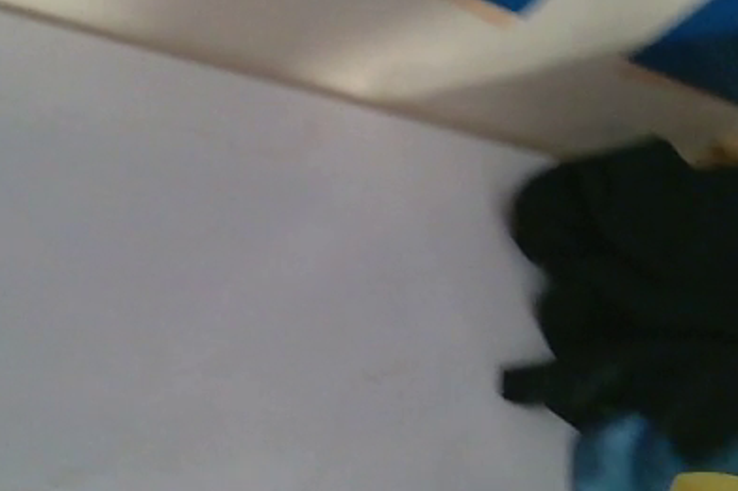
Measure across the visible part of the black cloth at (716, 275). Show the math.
Physical span ≈ 22.8 cm
Edges: (694, 457), (730, 169)
Span in pixels = √((730 - 694)² + (457 - 169)²) = 290 px
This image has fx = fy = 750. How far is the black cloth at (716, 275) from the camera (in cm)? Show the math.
Distance = focal length × physical span / span in pixels = 750 × 22.8 / 290 = 59.0 cm
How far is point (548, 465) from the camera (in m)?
0.535
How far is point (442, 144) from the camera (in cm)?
64.3
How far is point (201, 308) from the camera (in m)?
0.438
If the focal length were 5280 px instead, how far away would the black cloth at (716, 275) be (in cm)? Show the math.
Distance = focal length × physical span / span in pixels = 5280 × 22.8 / 290 = 415.1 cm
